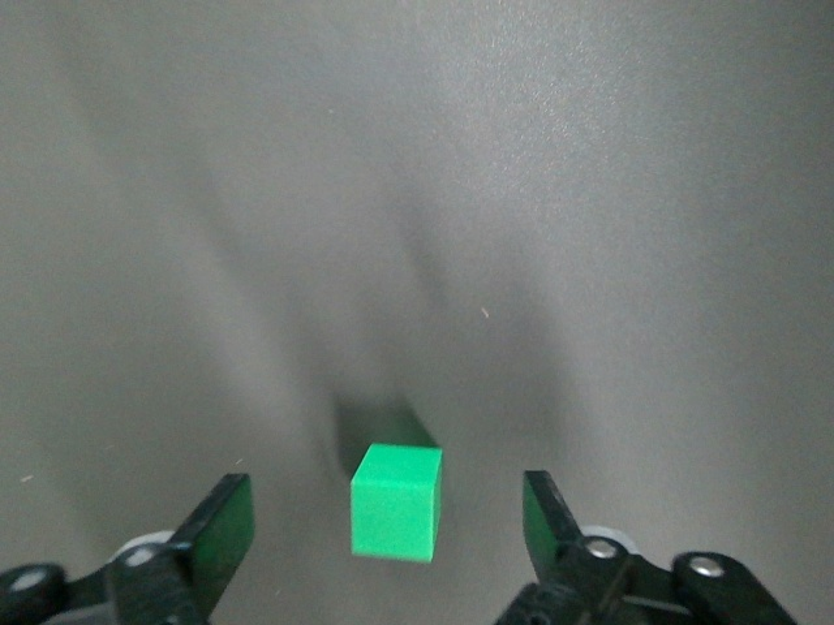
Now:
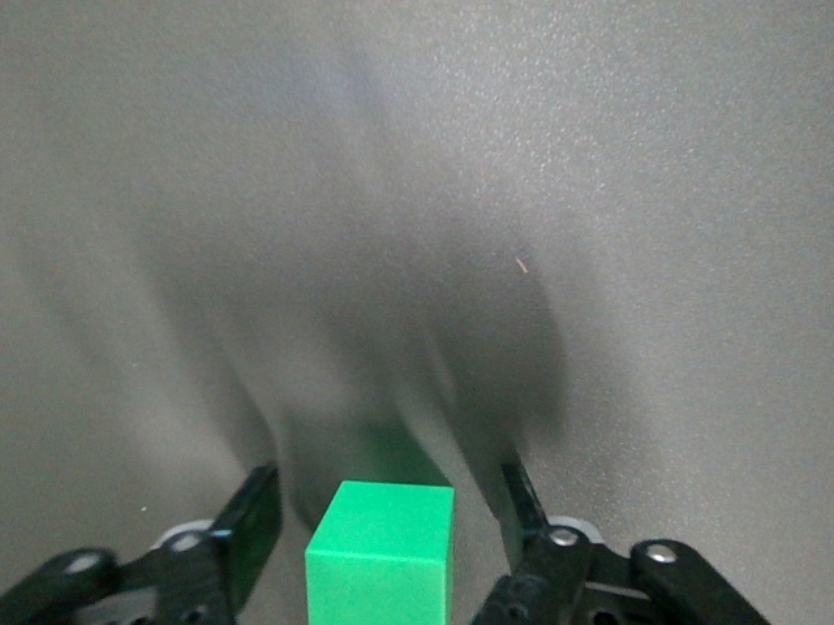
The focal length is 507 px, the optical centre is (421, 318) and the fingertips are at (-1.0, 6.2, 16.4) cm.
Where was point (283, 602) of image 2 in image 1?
[330, 522]
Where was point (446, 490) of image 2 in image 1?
[437, 450]
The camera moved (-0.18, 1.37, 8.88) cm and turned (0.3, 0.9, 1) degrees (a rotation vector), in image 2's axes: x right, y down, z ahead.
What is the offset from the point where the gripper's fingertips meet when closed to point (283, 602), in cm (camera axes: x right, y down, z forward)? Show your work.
Match in image 1: (330, 522)
Lens distortion: small
Corrected for the turn = (330, 522) rotated by (-0.3, -0.9, -1) degrees = (325, 527)
Disparity in y = 527 − 602 = -75 px
Pixels from centre = 527 − 318 = 209 px
Depth = (focal length × move down − pixels from centre × move ahead) / disparity = (507 × 1.37 − 209 × 8.88) / (-75) = (694.59 − 1855.92) / (-75) = -1161.33 / (-75) = 15.5 cm
Right of the camera = (x − centre x) × depth / focal length = (283 − 421) × 15.5 / 507 = -4.2 cm
Down from the camera = (y − centre y) × depth / focal length = (602 − 318) × 15.5 / 507 = 8.7 cm
From the fingertips = (right, down, depth) − fingertips = (-4.2, 8.7, 15.5) − (-1.0, 6.2, 16.4) = (-3.2, 2.5, -0.9) cm
Between the fingers? no
